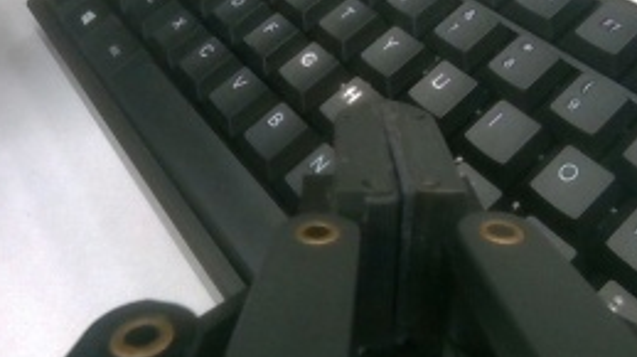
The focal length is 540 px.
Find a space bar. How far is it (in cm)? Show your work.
Pixel: (232, 203)
Edges: (174, 183), (223, 146)
Apparent span = √((223 - 174)² + (183 - 146)²) = 61 px
Actual span ≈ 1.6 cm
Distance = focal length × actual span / apparent span = 540 × 1.6 / 61 = 14.2 cm
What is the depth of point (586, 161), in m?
0.12
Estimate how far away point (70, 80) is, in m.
0.20
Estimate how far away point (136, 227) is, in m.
0.16
